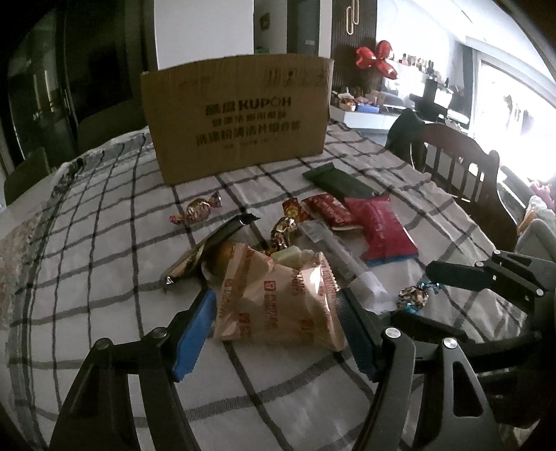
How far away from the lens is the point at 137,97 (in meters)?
0.473

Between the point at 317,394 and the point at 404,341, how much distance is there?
2.78 inches

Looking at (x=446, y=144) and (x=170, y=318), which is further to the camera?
(x=446, y=144)

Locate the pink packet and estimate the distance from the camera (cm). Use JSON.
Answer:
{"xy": [278, 298], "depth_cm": 11.2}

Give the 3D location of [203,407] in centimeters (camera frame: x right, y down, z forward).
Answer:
(-4.3, 10.3, 9.1)

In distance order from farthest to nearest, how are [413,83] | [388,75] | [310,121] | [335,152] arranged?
[413,83] → [388,75] → [335,152] → [310,121]

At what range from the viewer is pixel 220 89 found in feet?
0.596

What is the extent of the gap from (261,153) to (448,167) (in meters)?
1.881

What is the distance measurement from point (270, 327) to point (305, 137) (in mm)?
245

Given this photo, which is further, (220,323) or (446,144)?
(446,144)

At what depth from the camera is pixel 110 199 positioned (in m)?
0.236

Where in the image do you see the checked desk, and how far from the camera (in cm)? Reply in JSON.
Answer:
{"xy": [104, 263], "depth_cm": 16.1}

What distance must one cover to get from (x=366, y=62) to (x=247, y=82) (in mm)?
2565

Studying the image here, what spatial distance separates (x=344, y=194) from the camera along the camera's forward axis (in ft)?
0.711

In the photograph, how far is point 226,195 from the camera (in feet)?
0.755

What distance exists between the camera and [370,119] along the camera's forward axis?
77.82 inches

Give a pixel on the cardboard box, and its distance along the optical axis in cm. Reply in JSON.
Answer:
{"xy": [236, 114], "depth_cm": 21.0}

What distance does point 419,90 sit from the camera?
2.153 metres

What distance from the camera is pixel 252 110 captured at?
0.213 m

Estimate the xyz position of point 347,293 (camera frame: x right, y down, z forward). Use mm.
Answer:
(36, 29, 102)
